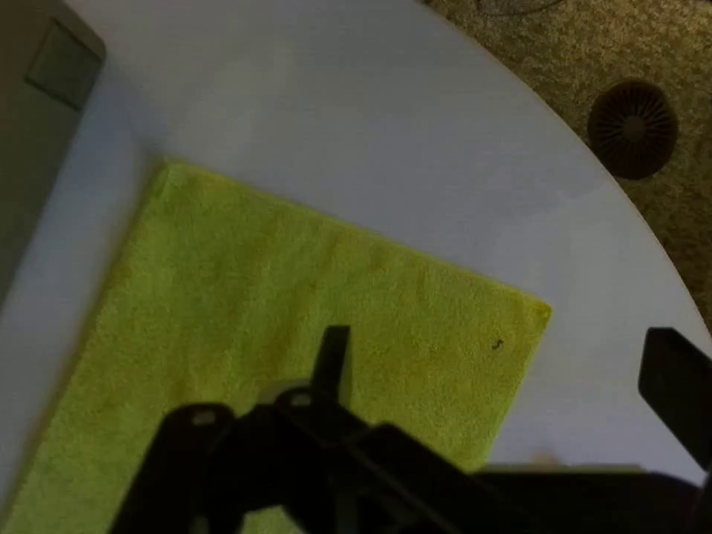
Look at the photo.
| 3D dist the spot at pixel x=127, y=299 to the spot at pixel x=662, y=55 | 49 inches. |
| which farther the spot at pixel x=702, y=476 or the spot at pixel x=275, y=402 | The spot at pixel x=702, y=476. |
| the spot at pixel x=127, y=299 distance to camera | 16 inches. |
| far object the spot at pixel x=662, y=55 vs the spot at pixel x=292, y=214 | The spot at pixel x=662, y=55. |
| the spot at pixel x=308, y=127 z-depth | 16 inches. |
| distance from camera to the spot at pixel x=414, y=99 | 16 inches. |
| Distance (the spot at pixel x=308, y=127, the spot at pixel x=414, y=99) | 3 inches. |
